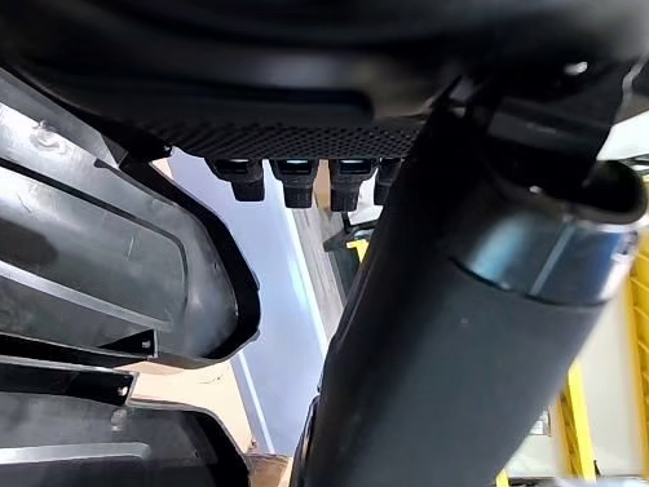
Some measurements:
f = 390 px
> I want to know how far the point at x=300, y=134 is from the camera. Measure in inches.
3.3 inches
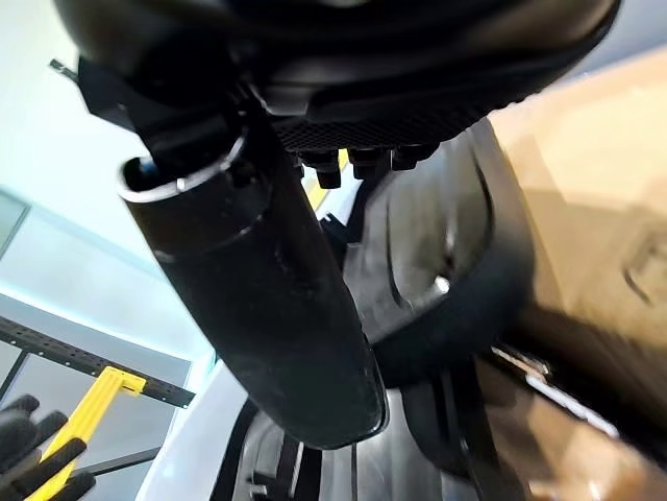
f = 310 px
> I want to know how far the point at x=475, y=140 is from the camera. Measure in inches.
5.8 inches
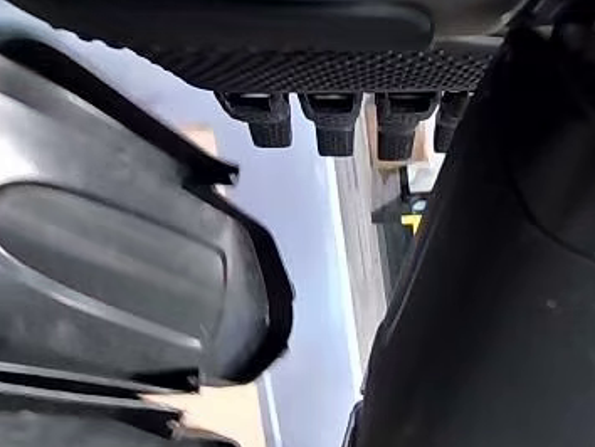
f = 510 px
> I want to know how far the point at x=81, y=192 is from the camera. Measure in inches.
10.9 inches
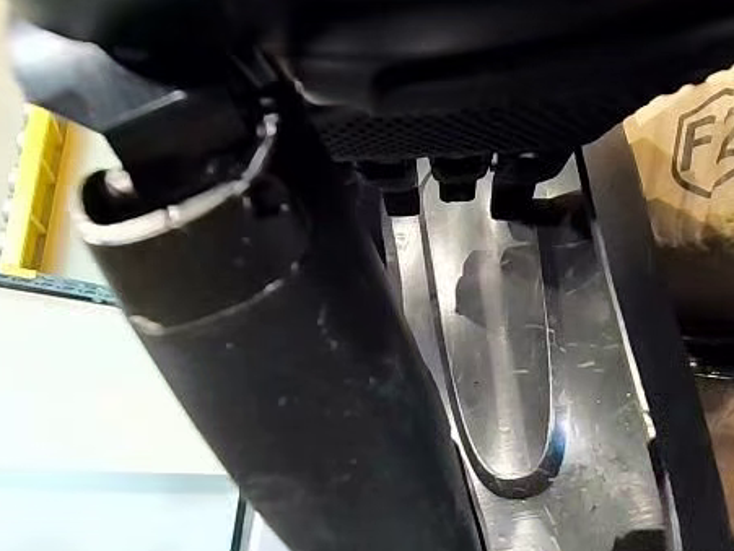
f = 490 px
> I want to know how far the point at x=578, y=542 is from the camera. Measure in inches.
4.7 inches
